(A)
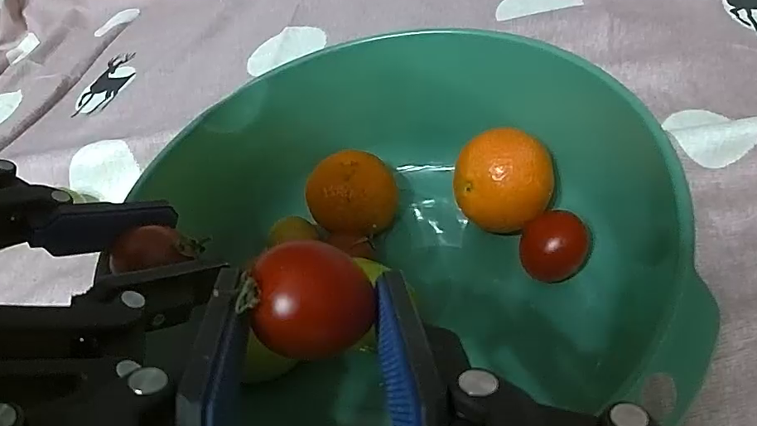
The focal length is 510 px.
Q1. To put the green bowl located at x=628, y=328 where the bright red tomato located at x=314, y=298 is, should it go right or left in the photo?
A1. left

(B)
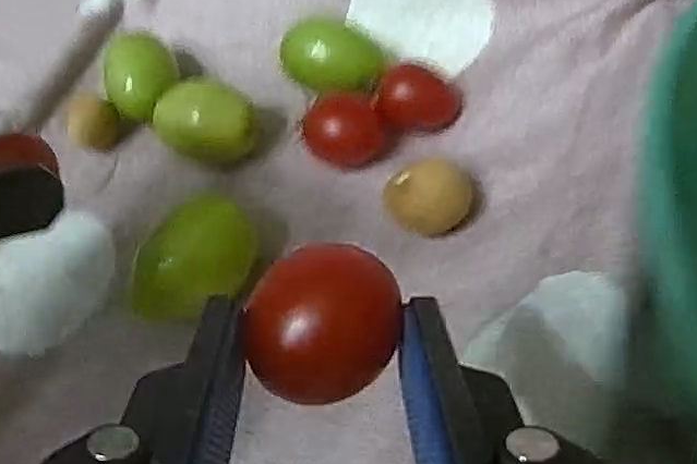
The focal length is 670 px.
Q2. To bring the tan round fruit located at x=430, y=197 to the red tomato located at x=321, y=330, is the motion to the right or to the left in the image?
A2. left

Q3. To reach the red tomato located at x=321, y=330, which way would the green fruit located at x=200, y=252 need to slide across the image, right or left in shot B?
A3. right

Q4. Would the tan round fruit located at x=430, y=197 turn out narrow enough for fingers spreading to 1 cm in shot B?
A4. no

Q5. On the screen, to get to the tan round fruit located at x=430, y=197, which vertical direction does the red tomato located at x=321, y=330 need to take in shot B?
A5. up

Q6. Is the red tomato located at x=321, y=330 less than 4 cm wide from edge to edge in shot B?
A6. yes

